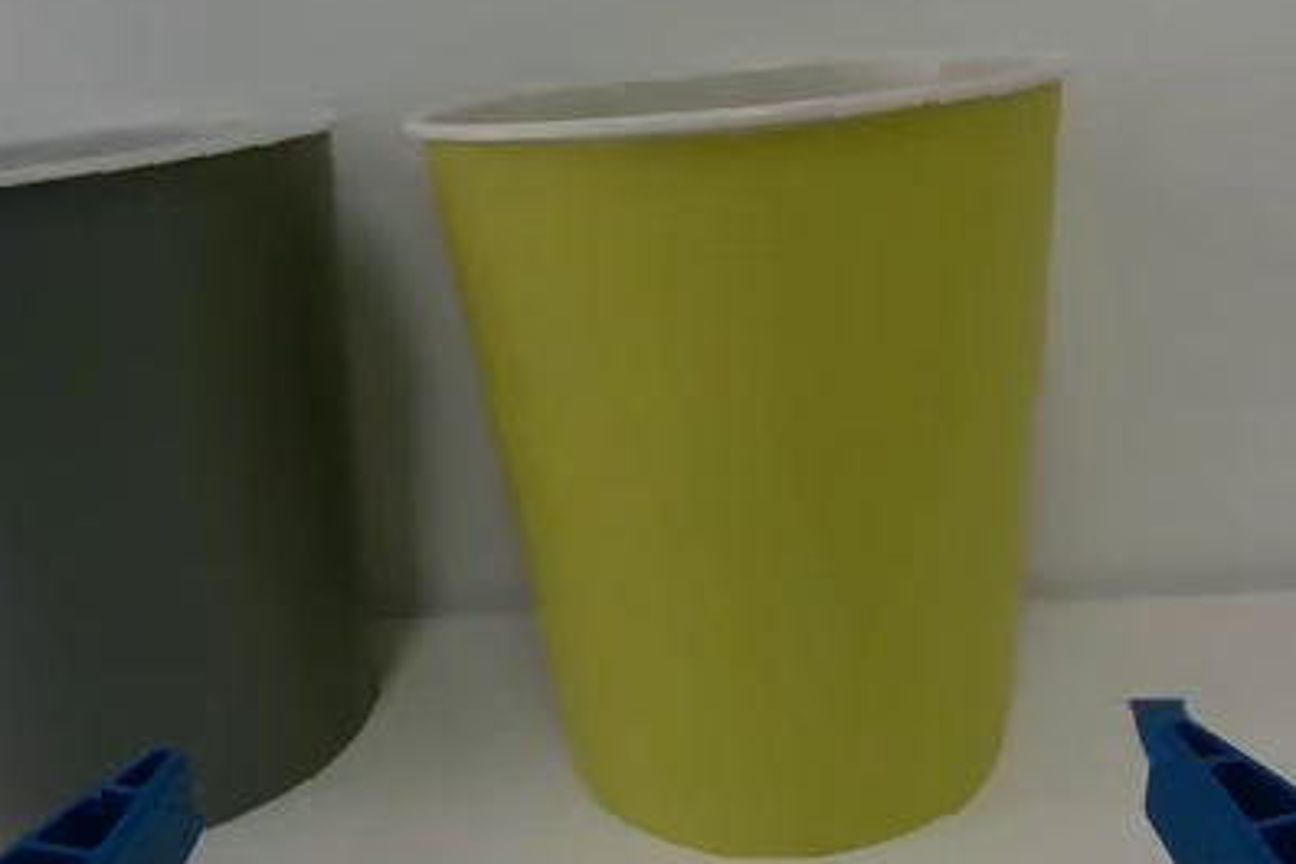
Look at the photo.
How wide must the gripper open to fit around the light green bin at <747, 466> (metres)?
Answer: About 0.160 m
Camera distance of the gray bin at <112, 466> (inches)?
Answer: About 15.4 in
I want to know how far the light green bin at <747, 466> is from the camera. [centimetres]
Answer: About 35.0 cm
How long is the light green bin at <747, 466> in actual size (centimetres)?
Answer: About 28.0 cm
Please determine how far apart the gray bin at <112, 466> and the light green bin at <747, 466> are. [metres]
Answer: About 0.195 m
